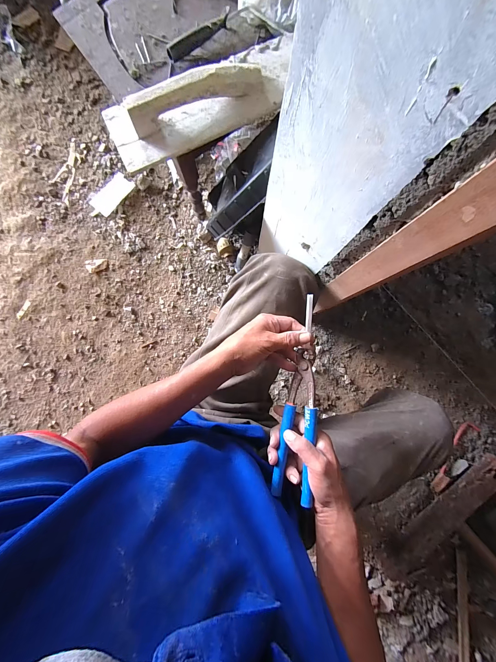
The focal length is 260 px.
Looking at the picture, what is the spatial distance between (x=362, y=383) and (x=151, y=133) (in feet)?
2.84

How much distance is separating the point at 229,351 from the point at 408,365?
74.3cm

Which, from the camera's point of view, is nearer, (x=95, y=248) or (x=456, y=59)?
(x=456, y=59)

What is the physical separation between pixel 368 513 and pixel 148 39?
4.399 feet

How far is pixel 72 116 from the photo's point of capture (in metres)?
0.88

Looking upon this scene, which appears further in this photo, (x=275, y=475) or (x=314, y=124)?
(x=275, y=475)

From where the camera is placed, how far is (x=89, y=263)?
83.4 centimetres

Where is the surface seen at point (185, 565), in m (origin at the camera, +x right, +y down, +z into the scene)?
(-0.047, 0.176, 0.196)

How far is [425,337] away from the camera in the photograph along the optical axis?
0.84 meters

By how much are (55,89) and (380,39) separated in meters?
1.20

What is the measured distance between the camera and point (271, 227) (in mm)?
513

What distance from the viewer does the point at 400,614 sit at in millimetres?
797

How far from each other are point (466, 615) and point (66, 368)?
1.46m

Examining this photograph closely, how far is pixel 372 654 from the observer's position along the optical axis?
0.32 metres

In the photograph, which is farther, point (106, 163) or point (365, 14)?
point (106, 163)

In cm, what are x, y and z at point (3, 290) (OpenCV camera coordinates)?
(-78.0, -12.9, 82.8)

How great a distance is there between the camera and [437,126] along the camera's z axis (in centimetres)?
18.2

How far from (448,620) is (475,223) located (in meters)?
1.23

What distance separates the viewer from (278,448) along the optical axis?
0.40 m

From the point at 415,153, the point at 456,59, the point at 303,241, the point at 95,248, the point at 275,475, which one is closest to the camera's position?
the point at 456,59

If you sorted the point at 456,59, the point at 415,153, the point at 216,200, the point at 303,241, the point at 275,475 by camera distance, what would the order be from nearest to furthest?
the point at 456,59 < the point at 415,153 < the point at 275,475 < the point at 303,241 < the point at 216,200

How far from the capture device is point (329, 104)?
0.23m

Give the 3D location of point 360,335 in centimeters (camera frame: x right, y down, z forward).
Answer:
(37.4, 1.6, 86.7)
